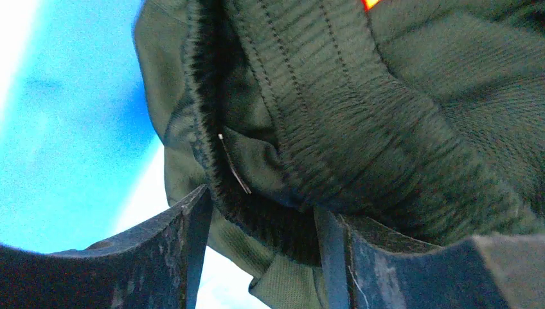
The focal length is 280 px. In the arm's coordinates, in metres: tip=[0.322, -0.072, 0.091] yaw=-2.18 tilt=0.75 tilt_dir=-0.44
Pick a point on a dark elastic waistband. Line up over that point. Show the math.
Dark elastic waistband: at (321, 129)
Spot straight below the gripper: (264, 191)
Gap right in the picture ≈ 0.029 m
Gap up in the picture ≈ 0.035 m
Picture right, in the arm's axes = (cos(yaw), sin(yaw)) = (cos(-2.18), sin(-2.18)) = (-0.572, -0.820)
Picture up, in the arm's axes = (-sin(yaw), cos(yaw)) = (0.820, -0.572)
Move = gap right × picture right + gap up × picture up = 0.029 × (-0.572, -0.820) + 0.035 × (0.820, -0.572) = (0.012, -0.044) m
Goal = tip + move = (0.322, -0.072) + (0.012, -0.044) = (0.334, -0.116) m
Distance to move = √(0.012² + (-0.044)²) = 0.046 m
Lined up already (within 0.02 m)? 0.046 ≥ 0.02, so no
